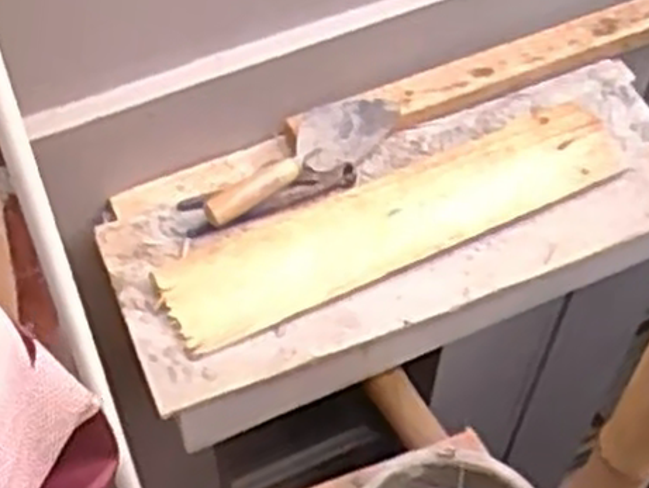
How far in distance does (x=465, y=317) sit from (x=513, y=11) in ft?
1.338

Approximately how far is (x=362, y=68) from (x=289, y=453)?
1.363 m

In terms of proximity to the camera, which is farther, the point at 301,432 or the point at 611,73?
the point at 301,432

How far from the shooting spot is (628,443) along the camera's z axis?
103.9 cm

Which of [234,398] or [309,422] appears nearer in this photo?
[234,398]

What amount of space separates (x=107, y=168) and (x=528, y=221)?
20.24 inches

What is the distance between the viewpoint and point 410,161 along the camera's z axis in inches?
48.69

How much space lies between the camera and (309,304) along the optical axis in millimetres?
1150

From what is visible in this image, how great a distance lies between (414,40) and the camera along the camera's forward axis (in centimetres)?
125.9

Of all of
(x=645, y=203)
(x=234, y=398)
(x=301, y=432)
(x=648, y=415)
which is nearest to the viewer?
(x=648, y=415)

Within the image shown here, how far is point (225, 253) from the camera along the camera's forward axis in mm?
1154

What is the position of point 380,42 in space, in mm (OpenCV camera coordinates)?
(70, -251, 1242)

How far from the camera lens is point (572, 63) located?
1.343 meters

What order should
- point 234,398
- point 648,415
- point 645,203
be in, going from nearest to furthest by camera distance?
point 648,415 < point 234,398 < point 645,203

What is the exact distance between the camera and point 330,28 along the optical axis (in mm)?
1216

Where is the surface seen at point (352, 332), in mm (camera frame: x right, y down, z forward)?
(31, 98, 1139)

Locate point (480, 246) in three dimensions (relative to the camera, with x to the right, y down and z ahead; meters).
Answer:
(0.184, 0.002, 1.201)

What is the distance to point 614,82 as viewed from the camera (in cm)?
133.9

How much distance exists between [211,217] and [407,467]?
441mm

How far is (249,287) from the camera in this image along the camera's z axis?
3.750 feet

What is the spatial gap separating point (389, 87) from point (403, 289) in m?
0.264

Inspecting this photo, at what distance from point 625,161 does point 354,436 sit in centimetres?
132.0

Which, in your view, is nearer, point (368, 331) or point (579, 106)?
point (368, 331)
